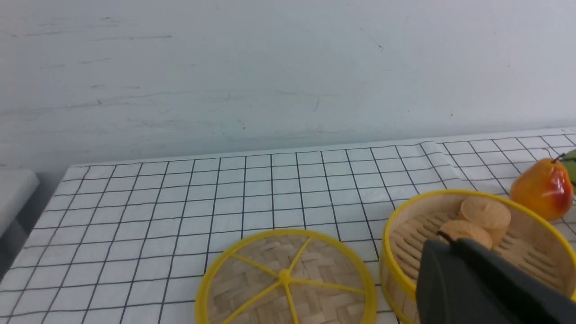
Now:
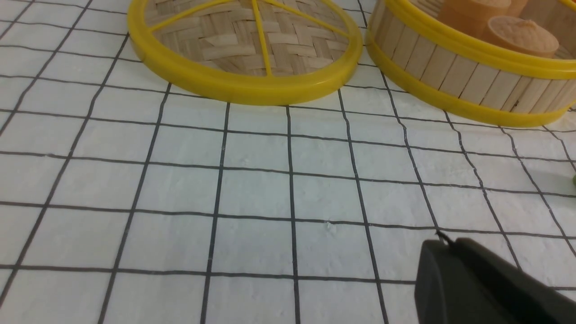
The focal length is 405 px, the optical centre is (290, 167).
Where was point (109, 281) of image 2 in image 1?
out of view
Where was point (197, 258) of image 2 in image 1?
out of view
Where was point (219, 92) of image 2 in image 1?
out of view
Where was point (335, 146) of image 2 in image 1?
out of view
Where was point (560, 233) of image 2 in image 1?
out of view
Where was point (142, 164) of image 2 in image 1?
out of view
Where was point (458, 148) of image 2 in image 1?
out of view
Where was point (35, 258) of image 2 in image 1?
out of view
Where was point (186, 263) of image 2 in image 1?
out of view
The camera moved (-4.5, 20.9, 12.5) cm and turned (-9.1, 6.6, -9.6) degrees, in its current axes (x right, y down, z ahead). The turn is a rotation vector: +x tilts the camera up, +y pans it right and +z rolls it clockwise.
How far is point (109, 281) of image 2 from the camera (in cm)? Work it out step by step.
In image 1: out of view, so can't triangulate
Depth ≈ 21.0 cm
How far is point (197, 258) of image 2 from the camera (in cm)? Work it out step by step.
In image 1: out of view, so can't triangulate
Depth ≈ 22.7 cm
